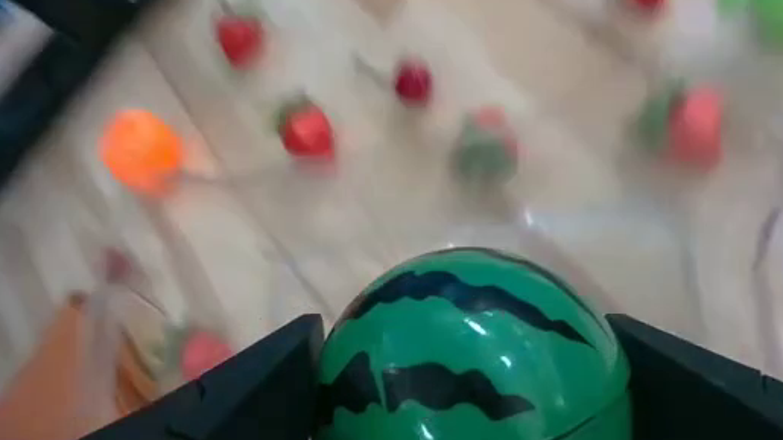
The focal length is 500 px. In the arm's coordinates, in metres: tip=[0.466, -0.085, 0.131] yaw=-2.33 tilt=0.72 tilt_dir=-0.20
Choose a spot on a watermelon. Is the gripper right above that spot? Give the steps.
Watermelon: pixel (469, 390)
Where the gripper would land: (478, 337)
Gap right in the picture ~ 0.009 m
Gap up in the picture ~ -0.011 m
Picture right, in the arm's axes = (cos(yaw), sin(yaw)) = (cos(-2.33), sin(-2.33)) = (-0.688, -0.725)
Picture up, in the arm's axes = (-sin(yaw), cos(yaw)) = (0.725, -0.688)
Move = gap right * picture right + gap up * picture up = 0.009 * (-0.688, -0.725) + (-0.011) * (0.725, -0.688) = (-0.014, 0.001) m
Target = tip + move = (0.466, -0.085) + (-0.014, 0.001) = (0.452, -0.084) m
Distance to move = sqrt((-0.014)**2 + 0.001**2) = 0.014 m
Lined up (within 0.02 m)? 0.014 < 0.02, so yes
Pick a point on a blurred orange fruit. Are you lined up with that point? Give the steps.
Blurred orange fruit: pixel (142, 146)
Where the gripper would land: (478, 337)
Gap right in the picture ~ -0.274 m
Gap up in the picture ~ 0.141 m
Picture right, in the arm's axes = (cos(yaw), sin(yaw)) = (cos(-2.33), sin(-2.33)) = (-0.688, -0.725)
Picture up, in the arm's axes = (-sin(yaw), cos(yaw)) = (0.725, -0.688)
Move = gap right * picture right + gap up * picture up = -0.274 * (-0.688, -0.725) + 0.141 * (0.725, -0.688) = (0.291, 0.102) m
Target = tip + move = (0.466, -0.085) + (0.291, 0.102) = (0.757, 0.017) m
Distance to move = sqrt(0.291**2 + 0.102**2) = 0.308 m
Lined up (within 0.02 m)? 0.308 >= 0.02, so no
